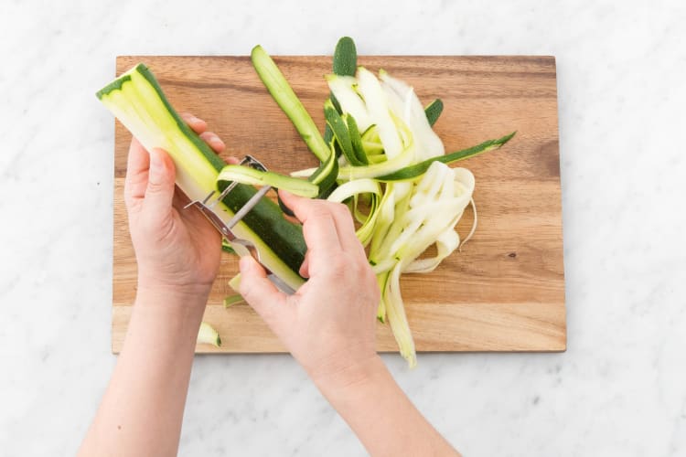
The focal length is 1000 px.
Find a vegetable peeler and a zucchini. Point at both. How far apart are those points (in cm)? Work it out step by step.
Vegetable peeler: pixel (237, 217), depth ≈ 72.0 cm
Zucchini: pixel (204, 170), depth ≈ 73.3 cm
Gap across the image ≈ 4.3 cm
Depth gap = 73.3 - 72.0 = 1.3 cm
Distance = √(gap across the image² + depth gap²) = √(4.3² + 1.3²) = 4.5 cm
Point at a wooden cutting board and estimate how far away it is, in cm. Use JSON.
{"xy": [503, 195], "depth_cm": 84.0}
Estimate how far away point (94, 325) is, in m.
0.858
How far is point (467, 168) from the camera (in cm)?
84.2
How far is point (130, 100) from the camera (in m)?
0.720
